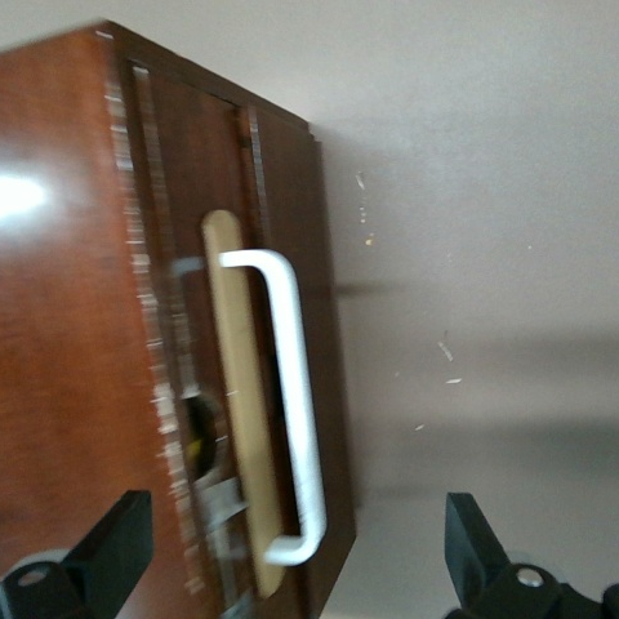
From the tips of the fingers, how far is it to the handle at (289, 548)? 4.2 inches in a straight line.
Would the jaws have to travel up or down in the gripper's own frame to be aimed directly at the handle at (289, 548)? You'd move down.
